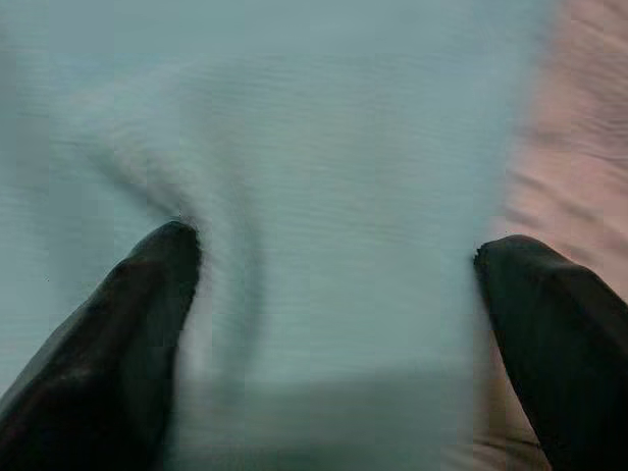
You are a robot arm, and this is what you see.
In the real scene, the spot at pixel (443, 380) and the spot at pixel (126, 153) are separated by 8.5 cm, point to point.
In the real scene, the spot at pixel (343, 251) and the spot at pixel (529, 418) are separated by 4.9 cm, point to point.
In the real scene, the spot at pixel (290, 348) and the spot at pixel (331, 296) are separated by 1.5 cm, point to point.
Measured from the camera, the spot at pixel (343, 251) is 9.6 cm away.
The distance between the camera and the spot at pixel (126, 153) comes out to 9.2 cm.
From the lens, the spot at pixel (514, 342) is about 8.4 cm away.
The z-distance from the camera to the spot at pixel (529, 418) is 7.9 cm.
